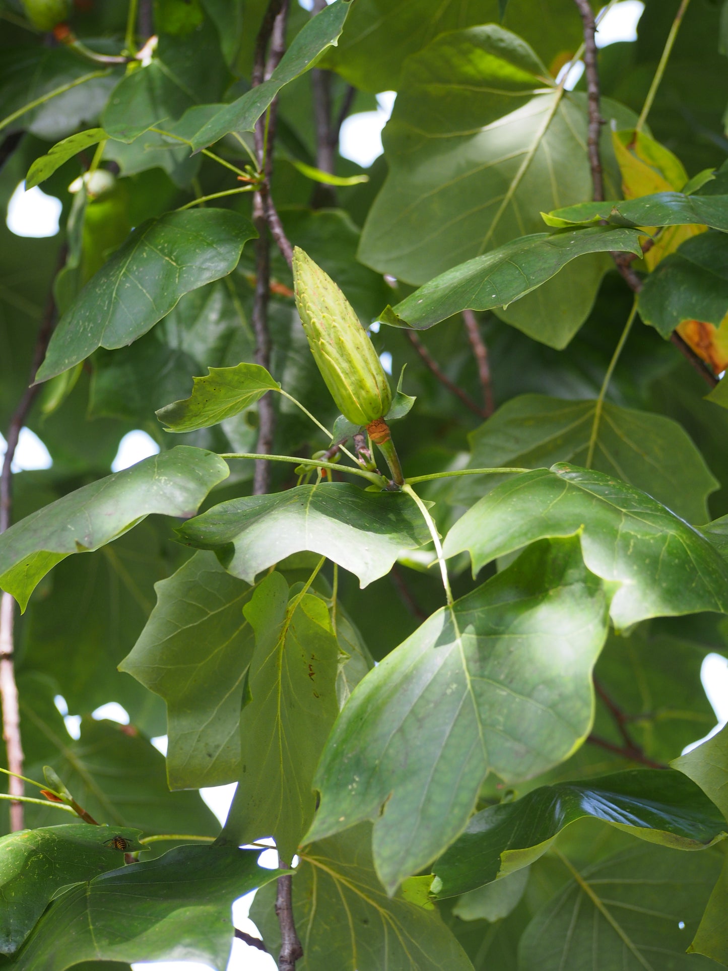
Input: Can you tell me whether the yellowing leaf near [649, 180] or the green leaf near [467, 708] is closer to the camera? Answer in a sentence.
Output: In the comparison between the yellowing leaf near [649, 180] and the green leaf near [467, 708], the closer to the camera is the green leaf.
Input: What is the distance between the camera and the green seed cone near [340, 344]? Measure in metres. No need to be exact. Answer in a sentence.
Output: The camera depth at the green seed cone near [340, 344] is 0.38 meters.
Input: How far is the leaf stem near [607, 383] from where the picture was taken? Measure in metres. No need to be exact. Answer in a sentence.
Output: The leaf stem near [607, 383] is at a depth of 0.57 meters.
